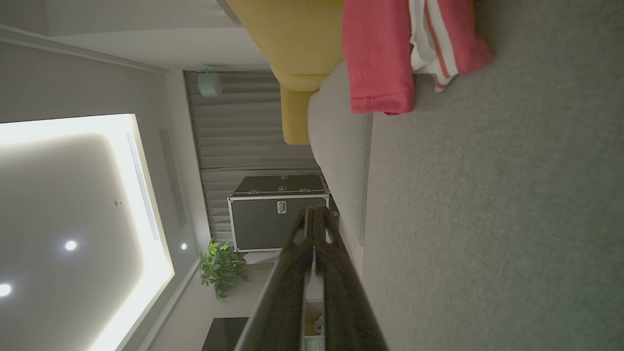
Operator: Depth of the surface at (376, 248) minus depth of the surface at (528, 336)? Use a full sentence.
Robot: The distance from the camera to the surface at (376, 248) exceeds that to the surface at (528, 336) by 0.22 meters.
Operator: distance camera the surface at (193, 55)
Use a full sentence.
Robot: The surface at (193, 55) sits 2.36 meters from the camera.
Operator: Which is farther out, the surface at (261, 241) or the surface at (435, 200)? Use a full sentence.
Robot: For the surface at (261, 241) versus the surface at (435, 200), the deeper object is the surface at (261, 241).
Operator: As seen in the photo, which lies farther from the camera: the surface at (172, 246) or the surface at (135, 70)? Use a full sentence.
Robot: Seen from the camera, of the surface at (172, 246) and the surface at (135, 70) the further one is the surface at (172, 246).
